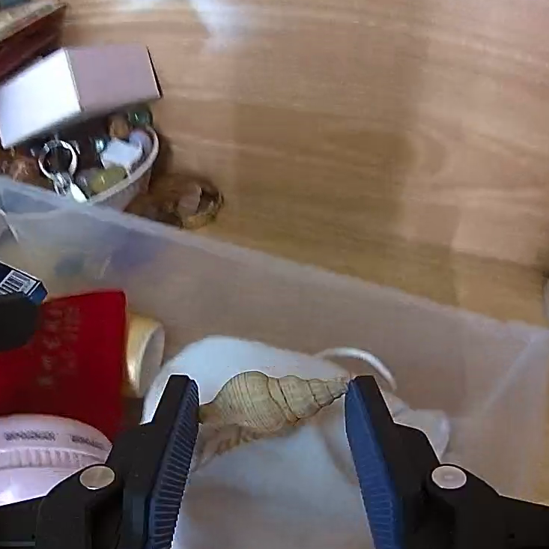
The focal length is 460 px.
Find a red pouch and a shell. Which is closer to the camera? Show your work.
Red pouch: at (58, 356), depth ≈ 16.7 cm
Shell: at (275, 398), depth ≈ 12.2 cm
Comparison: 12.2 < 16.7
Answer: shell
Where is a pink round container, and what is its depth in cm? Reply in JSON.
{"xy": [25, 454], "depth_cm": 11.7}
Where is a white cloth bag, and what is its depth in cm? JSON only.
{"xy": [275, 499], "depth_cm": 11.0}
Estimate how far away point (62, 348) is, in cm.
17.0
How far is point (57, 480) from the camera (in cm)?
11.6
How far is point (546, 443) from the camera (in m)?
0.183
